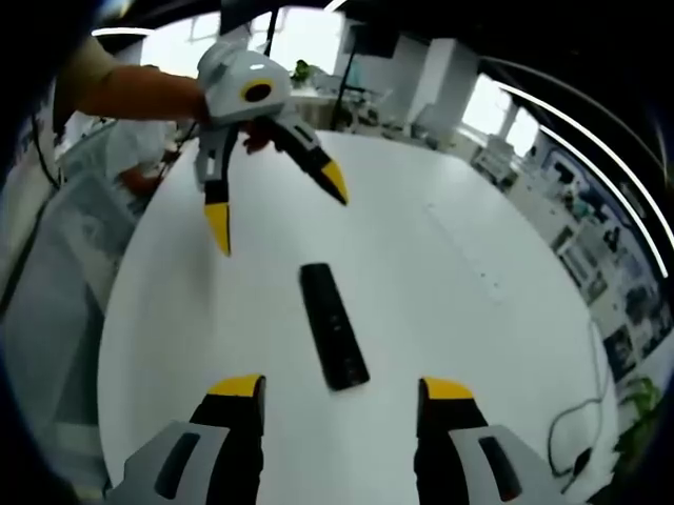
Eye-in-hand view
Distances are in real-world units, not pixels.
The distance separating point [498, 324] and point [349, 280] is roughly 25.6 centimetres.
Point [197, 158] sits 15.9 centimetres from the camera.
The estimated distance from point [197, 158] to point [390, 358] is 28.3 centimetres.
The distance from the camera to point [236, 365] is 18.9 centimetres.
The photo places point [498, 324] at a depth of 28.4 centimetres.
